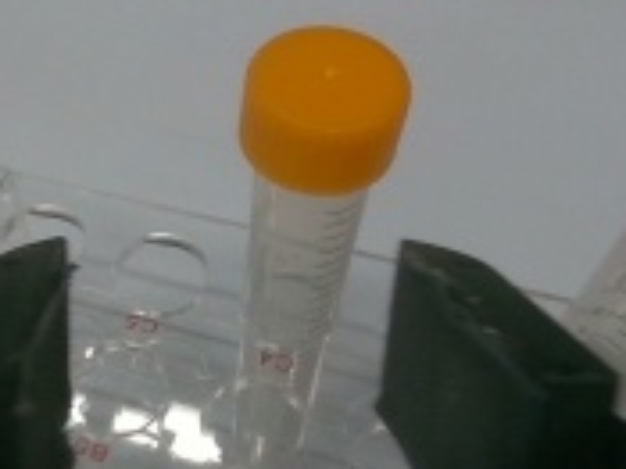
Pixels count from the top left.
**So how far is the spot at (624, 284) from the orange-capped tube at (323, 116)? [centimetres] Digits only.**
4.5

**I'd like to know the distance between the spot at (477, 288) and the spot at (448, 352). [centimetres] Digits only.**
0.9

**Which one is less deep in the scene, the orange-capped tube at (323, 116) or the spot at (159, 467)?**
orange-capped tube at (323, 116)

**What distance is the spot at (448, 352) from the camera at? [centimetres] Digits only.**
8.7

